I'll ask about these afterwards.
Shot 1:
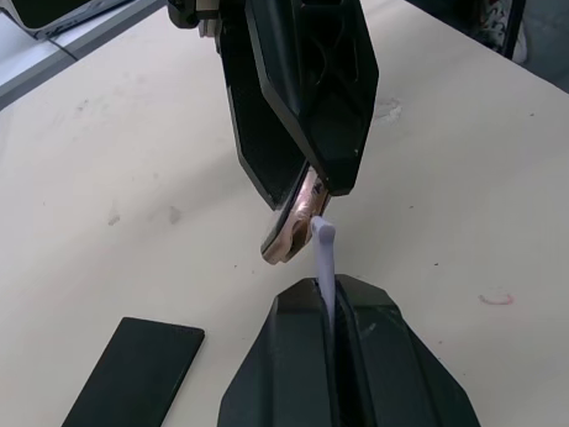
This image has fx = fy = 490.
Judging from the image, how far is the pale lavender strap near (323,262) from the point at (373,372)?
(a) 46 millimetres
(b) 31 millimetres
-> b
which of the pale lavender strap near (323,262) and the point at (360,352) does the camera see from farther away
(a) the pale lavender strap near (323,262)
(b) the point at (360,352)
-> a
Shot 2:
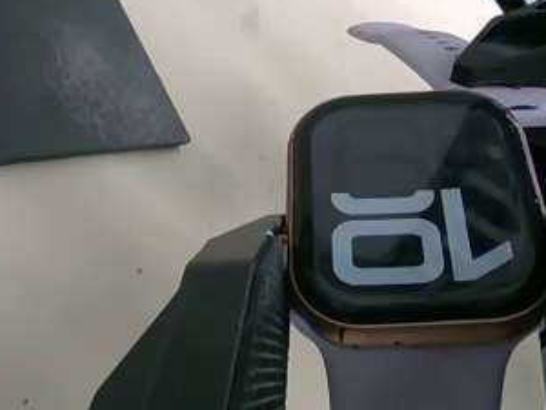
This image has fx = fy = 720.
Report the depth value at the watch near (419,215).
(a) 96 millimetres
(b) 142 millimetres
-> a
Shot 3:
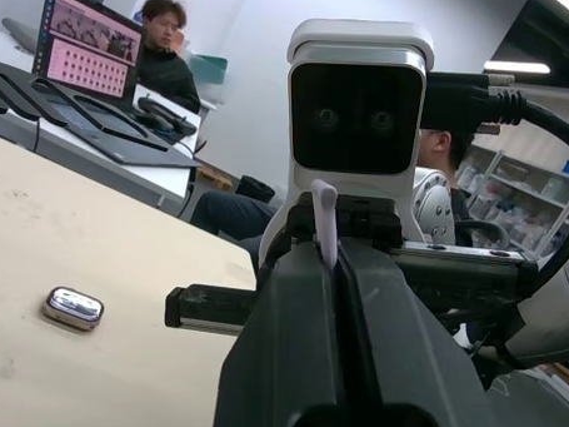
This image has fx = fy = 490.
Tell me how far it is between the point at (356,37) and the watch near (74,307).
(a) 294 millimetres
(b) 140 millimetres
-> a
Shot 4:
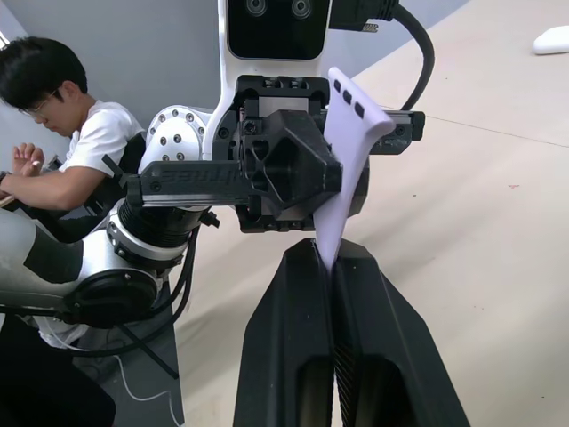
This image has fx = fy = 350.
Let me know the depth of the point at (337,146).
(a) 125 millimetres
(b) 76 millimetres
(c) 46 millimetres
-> b
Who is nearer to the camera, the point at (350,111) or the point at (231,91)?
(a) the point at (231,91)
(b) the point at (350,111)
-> b
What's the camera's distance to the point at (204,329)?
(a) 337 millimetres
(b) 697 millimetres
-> a
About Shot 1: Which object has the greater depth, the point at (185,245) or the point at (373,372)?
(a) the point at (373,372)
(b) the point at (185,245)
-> b
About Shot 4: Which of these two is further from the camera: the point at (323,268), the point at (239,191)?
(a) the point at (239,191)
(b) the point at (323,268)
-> a
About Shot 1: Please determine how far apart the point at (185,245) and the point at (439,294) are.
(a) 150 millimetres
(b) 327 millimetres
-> a
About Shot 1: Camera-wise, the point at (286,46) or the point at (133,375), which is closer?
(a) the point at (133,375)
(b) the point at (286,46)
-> b
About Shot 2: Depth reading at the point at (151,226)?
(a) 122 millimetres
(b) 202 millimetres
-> b
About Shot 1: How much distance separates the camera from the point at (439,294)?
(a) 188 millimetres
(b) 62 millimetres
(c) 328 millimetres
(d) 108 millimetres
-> a
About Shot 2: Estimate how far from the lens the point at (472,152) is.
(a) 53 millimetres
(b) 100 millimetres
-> b
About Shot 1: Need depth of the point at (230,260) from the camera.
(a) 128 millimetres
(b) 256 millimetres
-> b
